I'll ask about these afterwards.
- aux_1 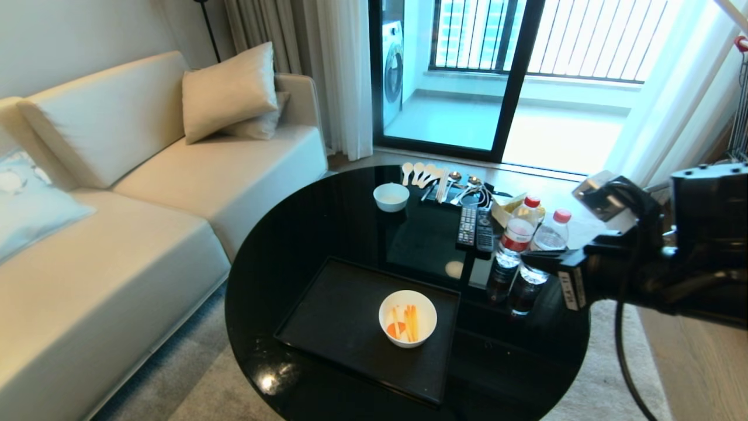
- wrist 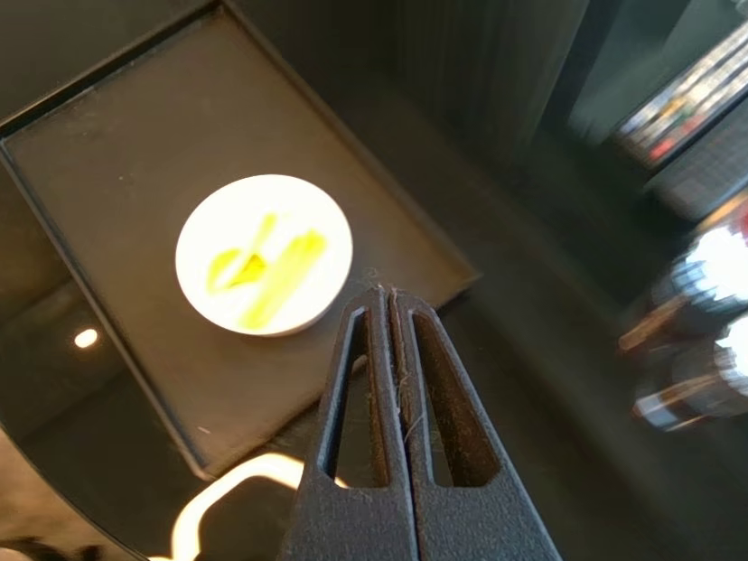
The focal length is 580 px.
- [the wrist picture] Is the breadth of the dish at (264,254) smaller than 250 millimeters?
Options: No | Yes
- Yes
